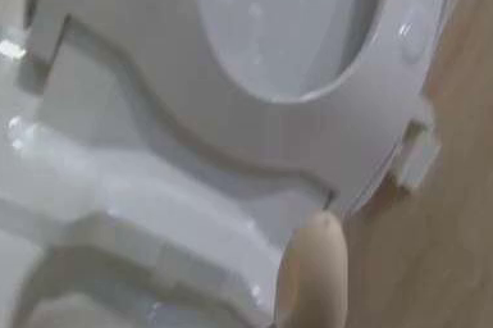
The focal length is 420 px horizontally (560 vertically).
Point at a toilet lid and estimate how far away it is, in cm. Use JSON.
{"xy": [277, 22], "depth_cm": 46.3}
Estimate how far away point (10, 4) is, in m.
0.410
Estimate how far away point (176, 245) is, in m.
0.446
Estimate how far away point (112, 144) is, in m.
0.422
